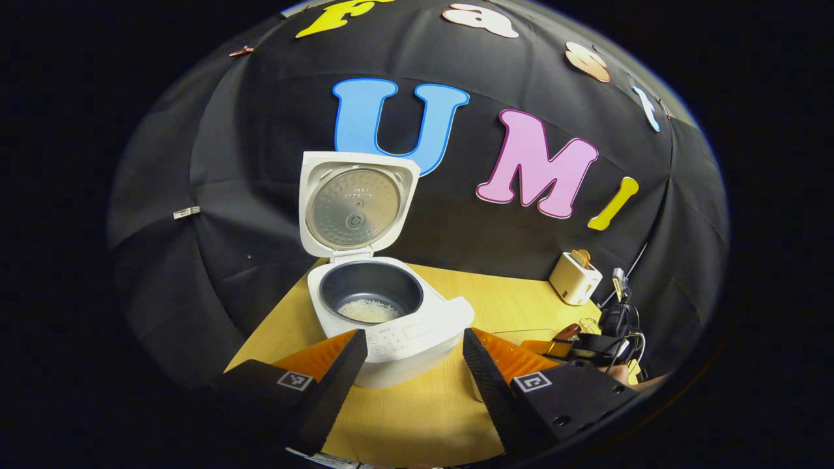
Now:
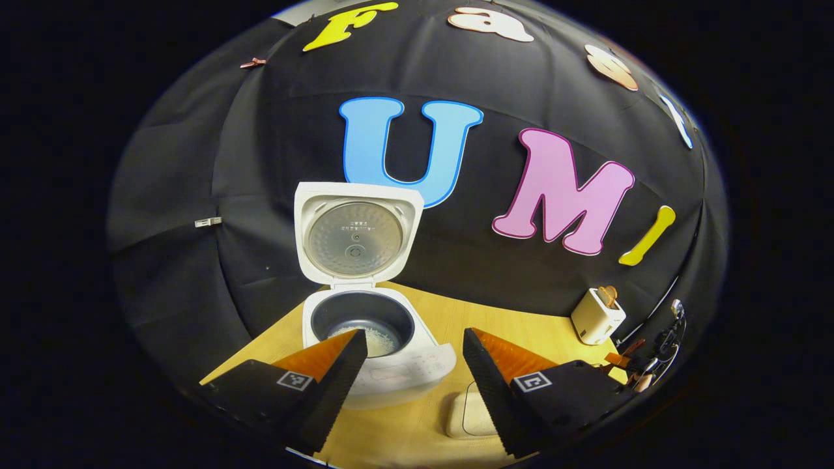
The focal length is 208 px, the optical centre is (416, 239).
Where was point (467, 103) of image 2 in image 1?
[455, 87]
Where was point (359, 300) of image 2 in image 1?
[360, 271]
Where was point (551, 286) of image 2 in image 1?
[530, 249]
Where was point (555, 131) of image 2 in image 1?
[530, 112]
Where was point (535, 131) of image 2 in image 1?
[513, 112]
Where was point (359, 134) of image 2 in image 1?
[353, 111]
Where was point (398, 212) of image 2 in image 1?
[397, 179]
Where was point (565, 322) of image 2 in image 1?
[546, 285]
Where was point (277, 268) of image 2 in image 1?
[258, 256]
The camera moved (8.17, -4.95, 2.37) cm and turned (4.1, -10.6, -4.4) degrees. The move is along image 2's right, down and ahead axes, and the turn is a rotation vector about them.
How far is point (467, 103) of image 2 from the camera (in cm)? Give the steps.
Same point in image 1: (455, 87)
Lens distortion: too large to triangulate
Estimated depth ~ 33.7 cm
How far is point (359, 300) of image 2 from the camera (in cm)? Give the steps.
Same point in image 1: (360, 271)
Lens distortion: too large to triangulate
Estimated depth ~ 44.9 cm
